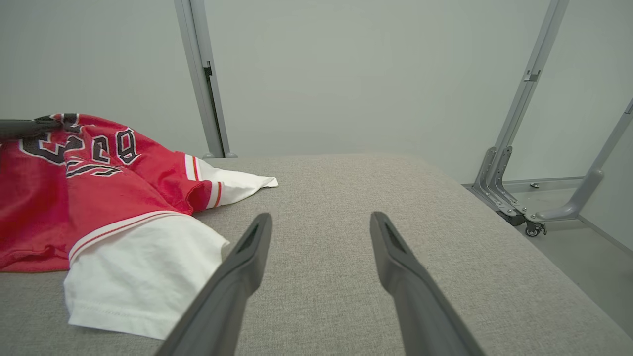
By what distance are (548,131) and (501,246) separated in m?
1.006

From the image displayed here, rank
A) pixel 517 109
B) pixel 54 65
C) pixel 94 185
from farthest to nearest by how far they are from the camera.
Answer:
pixel 517 109, pixel 54 65, pixel 94 185

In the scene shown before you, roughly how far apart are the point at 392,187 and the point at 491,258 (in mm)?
163

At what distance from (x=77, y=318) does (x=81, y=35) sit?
0.775m

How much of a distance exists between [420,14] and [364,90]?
0.808 ft

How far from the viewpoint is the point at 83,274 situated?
0.188m

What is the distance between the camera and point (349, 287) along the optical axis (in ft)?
0.728

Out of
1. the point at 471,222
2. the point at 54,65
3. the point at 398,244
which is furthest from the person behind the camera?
the point at 54,65

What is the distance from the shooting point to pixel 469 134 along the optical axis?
889mm

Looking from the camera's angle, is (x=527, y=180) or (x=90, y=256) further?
(x=527, y=180)

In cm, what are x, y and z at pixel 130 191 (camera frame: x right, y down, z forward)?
(-18.9, -0.5, 24.4)

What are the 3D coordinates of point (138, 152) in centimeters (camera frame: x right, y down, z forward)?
(-24.4, -6.1, 33.0)

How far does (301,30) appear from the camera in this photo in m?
0.656

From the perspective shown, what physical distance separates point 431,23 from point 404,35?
84 mm

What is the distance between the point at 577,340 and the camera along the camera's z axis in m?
0.188

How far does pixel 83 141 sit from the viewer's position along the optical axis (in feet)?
0.960

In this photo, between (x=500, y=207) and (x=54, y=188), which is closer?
(x=54, y=188)

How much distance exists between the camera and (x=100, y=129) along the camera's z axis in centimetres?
30.9

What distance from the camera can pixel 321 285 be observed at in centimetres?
22.2

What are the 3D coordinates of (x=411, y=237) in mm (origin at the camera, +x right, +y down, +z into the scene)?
(110, 47, 282)

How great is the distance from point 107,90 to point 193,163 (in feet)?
1.963

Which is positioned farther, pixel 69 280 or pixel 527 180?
pixel 527 180

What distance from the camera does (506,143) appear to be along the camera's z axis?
92.2cm
